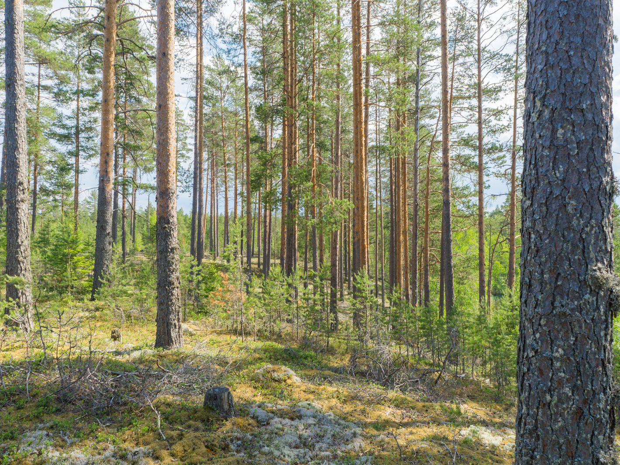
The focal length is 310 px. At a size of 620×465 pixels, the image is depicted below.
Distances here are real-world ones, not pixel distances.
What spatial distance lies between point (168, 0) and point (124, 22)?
11.9 feet

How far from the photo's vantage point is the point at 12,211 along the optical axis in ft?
20.7

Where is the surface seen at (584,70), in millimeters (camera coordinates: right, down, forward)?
(1766, -1038, 1939)

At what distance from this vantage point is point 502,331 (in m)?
7.95

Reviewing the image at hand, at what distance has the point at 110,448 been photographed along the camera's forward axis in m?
3.00

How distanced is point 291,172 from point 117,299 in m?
6.56

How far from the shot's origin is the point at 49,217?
21990mm

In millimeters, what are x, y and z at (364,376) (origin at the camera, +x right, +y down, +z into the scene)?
(1202, 3128, 6664)

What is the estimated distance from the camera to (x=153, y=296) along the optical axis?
9.60m

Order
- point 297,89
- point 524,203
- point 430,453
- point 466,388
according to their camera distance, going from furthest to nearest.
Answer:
point 297,89 → point 466,388 → point 430,453 → point 524,203

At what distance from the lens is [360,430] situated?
3.92 meters

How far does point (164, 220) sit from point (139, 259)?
1571cm

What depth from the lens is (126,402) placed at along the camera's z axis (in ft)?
12.6

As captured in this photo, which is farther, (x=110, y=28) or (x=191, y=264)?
(x=191, y=264)

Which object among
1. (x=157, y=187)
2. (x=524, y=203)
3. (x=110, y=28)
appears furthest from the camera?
(x=110, y=28)

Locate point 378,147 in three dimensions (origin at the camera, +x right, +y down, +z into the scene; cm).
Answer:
(260, -321, 1151)

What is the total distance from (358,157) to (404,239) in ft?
21.8

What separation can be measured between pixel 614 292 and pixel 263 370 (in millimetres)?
5019

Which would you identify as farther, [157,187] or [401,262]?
[401,262]

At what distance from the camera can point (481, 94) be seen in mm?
12173

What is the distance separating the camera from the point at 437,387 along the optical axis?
6.47 meters

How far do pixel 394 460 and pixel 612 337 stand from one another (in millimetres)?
2430

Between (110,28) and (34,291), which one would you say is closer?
(34,291)
